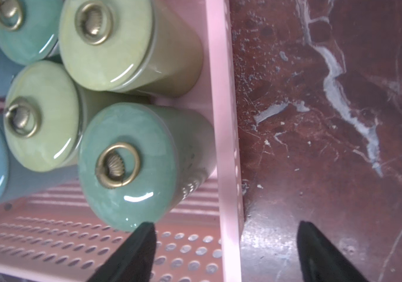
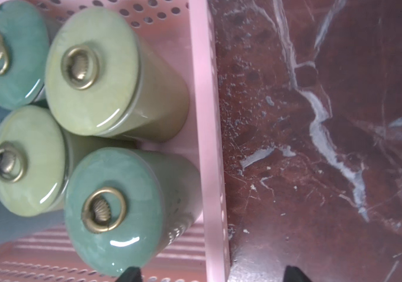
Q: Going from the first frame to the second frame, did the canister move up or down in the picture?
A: down
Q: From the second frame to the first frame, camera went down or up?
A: down
